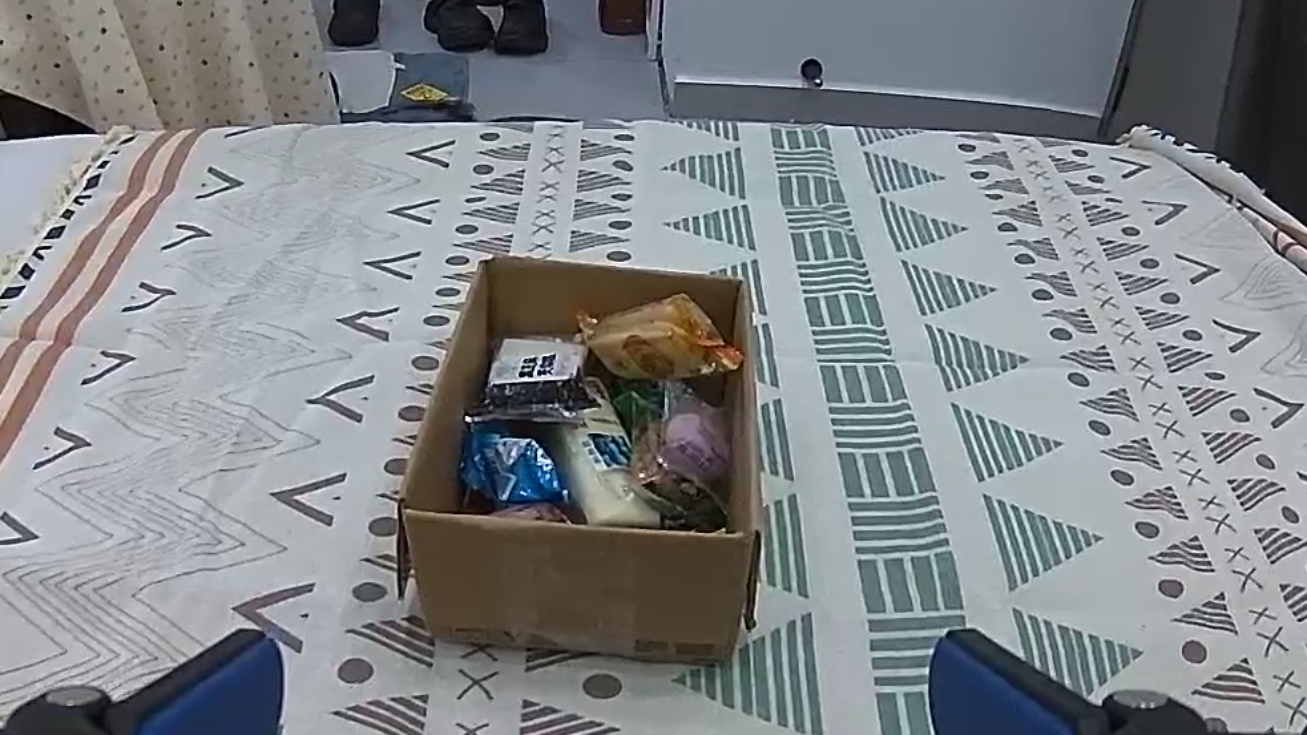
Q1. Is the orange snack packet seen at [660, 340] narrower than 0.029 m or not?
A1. No

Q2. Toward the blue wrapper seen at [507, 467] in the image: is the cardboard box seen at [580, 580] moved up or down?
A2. Up

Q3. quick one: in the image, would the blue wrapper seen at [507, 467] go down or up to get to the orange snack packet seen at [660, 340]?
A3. Up

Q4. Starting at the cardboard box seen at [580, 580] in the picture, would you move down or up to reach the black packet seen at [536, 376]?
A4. Up

